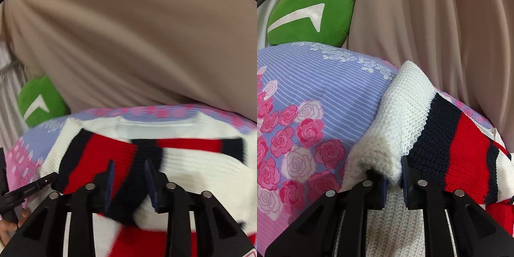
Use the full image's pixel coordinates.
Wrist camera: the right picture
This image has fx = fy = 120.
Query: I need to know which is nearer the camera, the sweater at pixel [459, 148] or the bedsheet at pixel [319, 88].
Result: bedsheet
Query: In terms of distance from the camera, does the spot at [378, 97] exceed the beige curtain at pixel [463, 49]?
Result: no
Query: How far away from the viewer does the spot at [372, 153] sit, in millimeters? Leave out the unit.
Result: 95
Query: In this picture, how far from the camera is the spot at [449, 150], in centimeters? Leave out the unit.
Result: 14.3
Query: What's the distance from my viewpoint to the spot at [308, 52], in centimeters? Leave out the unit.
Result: 17.3
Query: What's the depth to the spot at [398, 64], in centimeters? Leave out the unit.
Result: 33.4
